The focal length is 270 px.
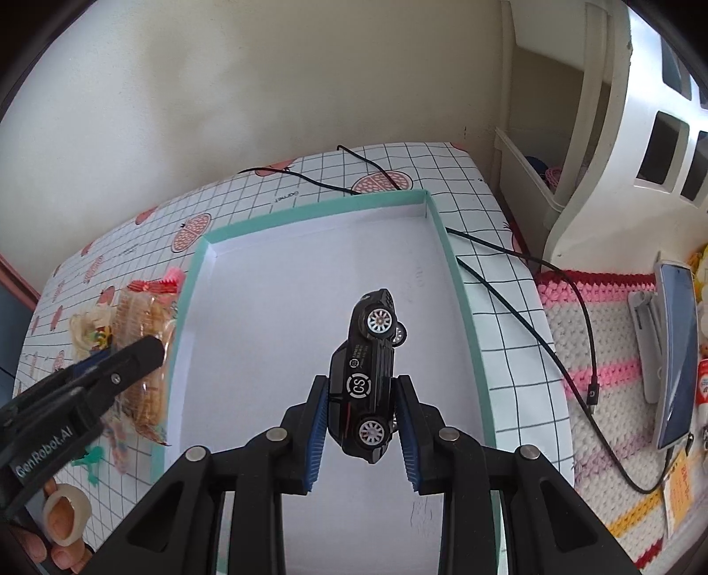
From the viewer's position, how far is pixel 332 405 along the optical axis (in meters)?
0.106

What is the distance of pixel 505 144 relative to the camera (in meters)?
0.305

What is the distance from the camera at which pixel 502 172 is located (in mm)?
369

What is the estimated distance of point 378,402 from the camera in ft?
0.330

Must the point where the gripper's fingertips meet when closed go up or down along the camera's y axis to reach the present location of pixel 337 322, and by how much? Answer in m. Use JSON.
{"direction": "up", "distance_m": 0.029}

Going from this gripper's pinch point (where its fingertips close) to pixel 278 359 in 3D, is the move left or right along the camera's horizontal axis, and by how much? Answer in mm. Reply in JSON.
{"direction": "left", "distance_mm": 61}

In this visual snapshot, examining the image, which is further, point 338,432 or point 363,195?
point 363,195

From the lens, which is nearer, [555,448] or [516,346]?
[555,448]

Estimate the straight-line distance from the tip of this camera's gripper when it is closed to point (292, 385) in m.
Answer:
0.074

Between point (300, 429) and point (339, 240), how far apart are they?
0.628ft

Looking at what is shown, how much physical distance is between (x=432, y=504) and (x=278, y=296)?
19.5cm

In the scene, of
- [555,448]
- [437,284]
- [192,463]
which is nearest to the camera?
[192,463]

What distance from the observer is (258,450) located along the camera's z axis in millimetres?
66

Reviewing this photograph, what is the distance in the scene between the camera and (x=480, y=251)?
220mm

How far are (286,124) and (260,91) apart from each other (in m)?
0.076

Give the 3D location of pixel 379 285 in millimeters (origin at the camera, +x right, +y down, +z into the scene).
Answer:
(16, -20, 211)

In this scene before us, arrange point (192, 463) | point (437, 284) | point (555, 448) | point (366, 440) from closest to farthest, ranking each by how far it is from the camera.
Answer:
point (192, 463), point (366, 440), point (555, 448), point (437, 284)

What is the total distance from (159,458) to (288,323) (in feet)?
0.511

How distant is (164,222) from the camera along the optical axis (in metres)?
0.348

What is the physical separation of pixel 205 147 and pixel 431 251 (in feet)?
1.475

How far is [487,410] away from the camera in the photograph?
133 mm

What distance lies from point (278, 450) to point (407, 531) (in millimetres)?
123

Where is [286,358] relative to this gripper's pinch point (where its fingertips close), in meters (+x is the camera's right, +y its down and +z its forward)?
(-0.054, -0.003, 0.064)

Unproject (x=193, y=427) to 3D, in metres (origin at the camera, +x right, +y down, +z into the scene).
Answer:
(-0.133, 0.093, 0.175)

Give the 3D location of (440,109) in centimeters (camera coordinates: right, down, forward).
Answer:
(13.0, -32.0, 32.8)

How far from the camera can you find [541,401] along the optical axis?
0.151 m

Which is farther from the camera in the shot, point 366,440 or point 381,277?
point 381,277
